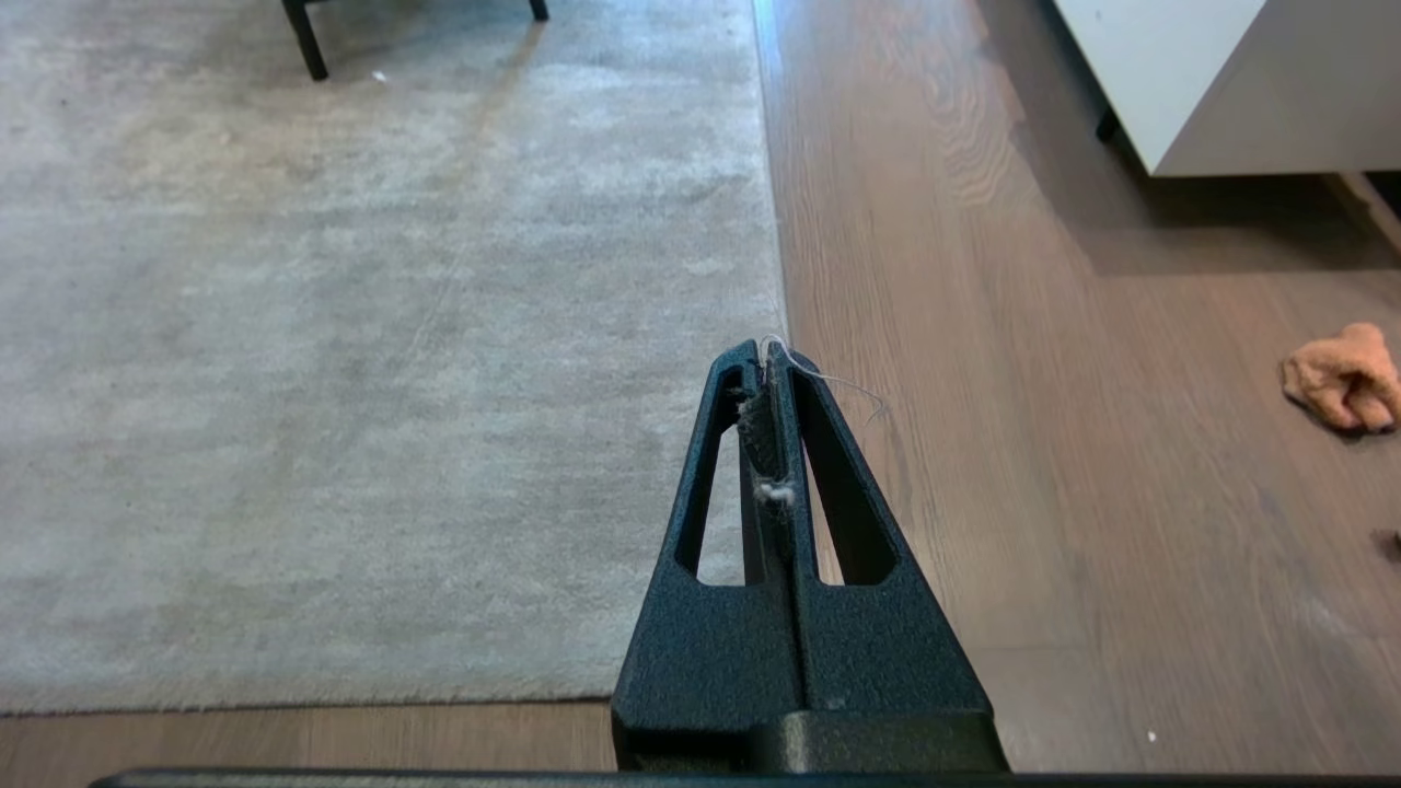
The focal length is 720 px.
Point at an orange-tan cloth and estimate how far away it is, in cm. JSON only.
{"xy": [1340, 370], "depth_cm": 81.2}
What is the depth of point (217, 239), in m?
1.00
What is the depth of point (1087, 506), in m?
0.79
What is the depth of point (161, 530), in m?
0.78
